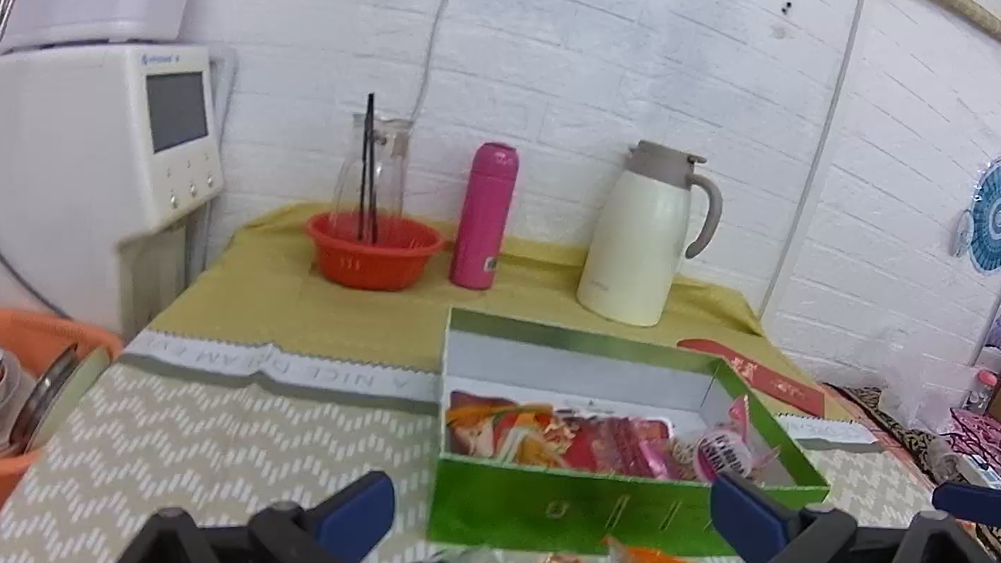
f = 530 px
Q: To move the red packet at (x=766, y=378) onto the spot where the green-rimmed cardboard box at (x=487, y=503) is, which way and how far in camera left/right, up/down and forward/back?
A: 328 mm left, then 46 mm down, then 413 mm back
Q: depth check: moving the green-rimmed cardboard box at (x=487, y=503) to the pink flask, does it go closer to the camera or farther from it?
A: Farther
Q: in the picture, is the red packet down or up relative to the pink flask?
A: Down
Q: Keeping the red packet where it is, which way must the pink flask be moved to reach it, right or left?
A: Right
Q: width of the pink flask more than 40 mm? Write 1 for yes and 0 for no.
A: 1
